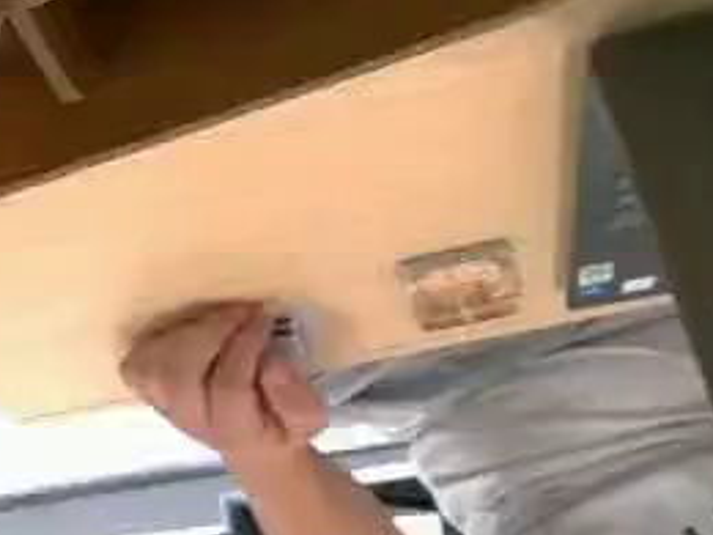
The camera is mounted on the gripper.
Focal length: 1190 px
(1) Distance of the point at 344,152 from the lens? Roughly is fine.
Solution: Looks like 0.52 m.
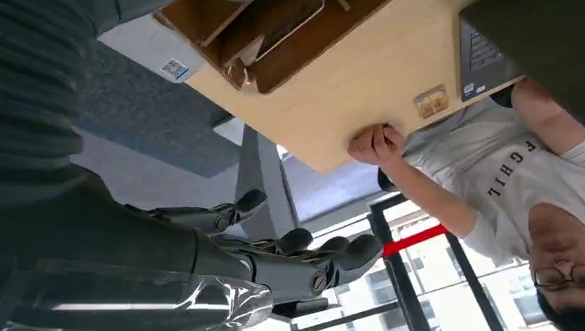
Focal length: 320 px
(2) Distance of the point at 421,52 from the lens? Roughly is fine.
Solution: Looks like 0.48 m.
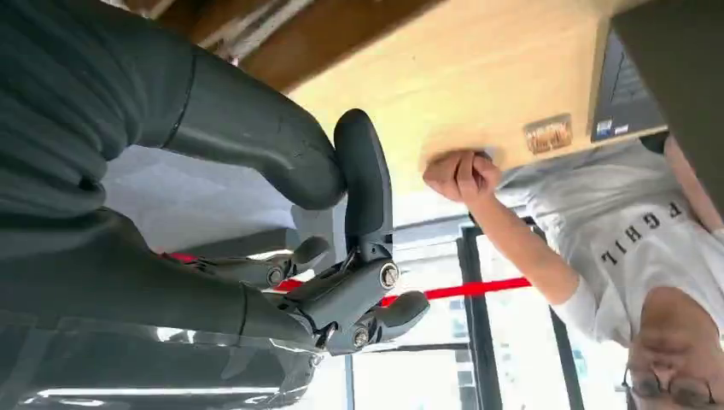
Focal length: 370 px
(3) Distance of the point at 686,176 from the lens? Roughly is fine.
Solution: Looks like 0.70 m.
